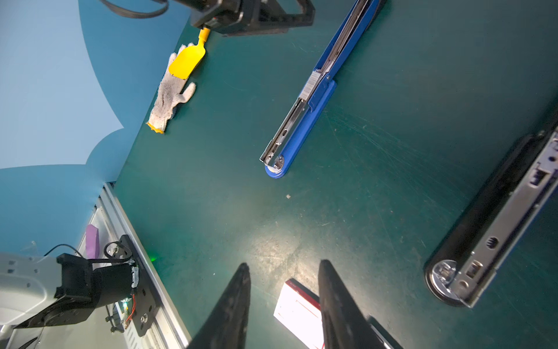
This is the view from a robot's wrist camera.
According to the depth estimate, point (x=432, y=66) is 0.217 meters from the camera.
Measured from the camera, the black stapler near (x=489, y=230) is 0.150 meters away.
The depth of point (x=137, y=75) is 0.535 meters.
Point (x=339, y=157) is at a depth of 0.249 meters.
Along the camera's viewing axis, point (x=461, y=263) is 0.155 meters out.
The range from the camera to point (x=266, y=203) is 0.288 meters.
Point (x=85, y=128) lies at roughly 0.503 meters from the camera.
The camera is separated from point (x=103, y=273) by 0.352 meters.
